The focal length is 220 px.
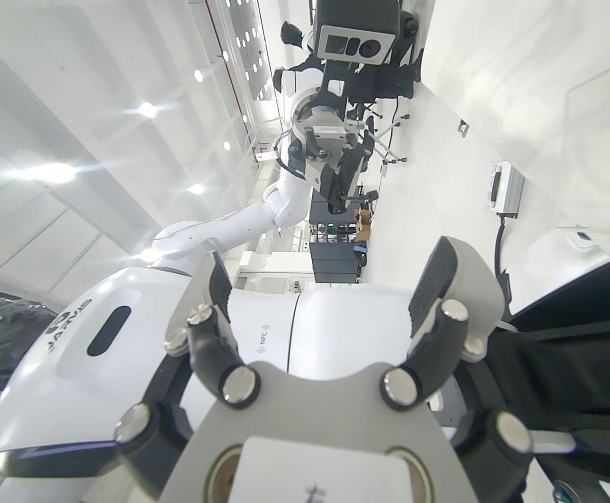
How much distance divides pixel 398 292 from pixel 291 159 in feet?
0.96

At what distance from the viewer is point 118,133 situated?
148.92 inches

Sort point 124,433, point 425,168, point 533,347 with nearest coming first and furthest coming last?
point 124,433 < point 533,347 < point 425,168

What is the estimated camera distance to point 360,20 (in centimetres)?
15.9

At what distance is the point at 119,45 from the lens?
12.063ft

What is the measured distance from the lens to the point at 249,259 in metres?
5.99

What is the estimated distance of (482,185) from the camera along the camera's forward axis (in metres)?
1.24

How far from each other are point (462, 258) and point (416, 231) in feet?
7.52

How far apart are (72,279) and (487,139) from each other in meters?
5.61

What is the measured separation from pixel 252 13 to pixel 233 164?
12.429ft

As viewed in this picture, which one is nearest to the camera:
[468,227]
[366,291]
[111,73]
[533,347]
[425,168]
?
[366,291]

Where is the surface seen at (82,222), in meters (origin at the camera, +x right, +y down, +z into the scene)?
(-4.107, -0.216, 3.624)

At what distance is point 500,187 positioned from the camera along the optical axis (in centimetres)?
102.3

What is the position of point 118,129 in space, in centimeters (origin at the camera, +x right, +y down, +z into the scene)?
(-365.2, -188.7, 379.7)

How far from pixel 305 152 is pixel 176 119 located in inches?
242.02

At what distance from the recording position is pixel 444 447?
0.05 meters

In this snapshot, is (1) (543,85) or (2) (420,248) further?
(2) (420,248)

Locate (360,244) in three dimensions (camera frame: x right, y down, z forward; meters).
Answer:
(0.869, 0.205, 4.980)

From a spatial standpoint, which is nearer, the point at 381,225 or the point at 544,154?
the point at 544,154

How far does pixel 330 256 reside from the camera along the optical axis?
518.4cm

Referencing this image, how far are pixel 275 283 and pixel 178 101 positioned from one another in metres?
4.98

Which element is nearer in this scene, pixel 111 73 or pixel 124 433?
pixel 124 433

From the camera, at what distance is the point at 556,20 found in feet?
0.60
